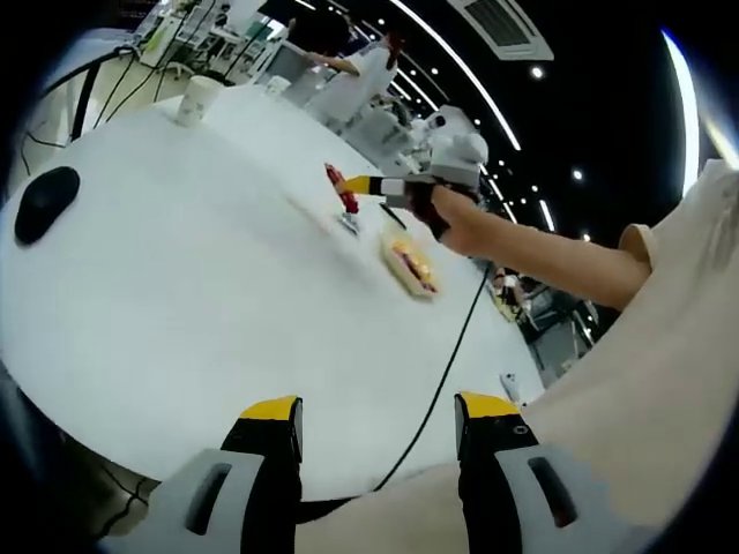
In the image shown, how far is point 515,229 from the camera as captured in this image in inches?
10.65

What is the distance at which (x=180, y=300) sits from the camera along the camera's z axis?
0.166 metres

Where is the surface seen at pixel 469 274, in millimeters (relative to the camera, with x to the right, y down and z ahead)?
(493, -40, 1212)

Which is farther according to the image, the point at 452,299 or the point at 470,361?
the point at 452,299

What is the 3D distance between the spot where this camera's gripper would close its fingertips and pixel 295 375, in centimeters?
12.6

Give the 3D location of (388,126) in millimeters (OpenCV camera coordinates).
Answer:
(98, -1106, 1493)

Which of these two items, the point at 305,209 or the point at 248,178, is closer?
the point at 248,178

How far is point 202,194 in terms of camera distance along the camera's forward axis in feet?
0.796

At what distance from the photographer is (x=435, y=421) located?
32.6 centimetres

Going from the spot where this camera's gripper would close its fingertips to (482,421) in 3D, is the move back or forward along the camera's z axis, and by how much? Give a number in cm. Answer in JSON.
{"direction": "back", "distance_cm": 4.8}

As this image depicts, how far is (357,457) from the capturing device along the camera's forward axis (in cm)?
20.3

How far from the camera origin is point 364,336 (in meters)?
0.329

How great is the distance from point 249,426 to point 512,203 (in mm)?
6092

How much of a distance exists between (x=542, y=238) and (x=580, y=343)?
6185mm

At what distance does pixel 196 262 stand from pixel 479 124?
19.578 feet

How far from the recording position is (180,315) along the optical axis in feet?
0.523

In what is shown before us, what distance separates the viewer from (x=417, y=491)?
0.214 meters

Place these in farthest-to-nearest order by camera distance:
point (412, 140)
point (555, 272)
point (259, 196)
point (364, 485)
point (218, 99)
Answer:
1. point (412, 140)
2. point (218, 99)
3. point (259, 196)
4. point (555, 272)
5. point (364, 485)

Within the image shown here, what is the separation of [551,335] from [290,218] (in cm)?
624.6

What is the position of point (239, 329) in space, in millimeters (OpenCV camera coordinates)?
(-126, 44, 200)

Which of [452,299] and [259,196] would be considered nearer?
[259,196]

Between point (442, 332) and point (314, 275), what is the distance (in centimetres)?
33.3

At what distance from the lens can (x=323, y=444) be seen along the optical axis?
0.620 ft

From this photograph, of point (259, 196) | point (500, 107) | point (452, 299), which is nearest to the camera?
point (259, 196)

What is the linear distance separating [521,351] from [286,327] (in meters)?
1.452

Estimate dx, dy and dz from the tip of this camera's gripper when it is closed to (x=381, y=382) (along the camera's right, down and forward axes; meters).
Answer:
(0.011, 0.080, 0.174)

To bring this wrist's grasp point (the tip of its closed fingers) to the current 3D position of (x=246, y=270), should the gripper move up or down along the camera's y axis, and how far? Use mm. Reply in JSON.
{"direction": "up", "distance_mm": 63}
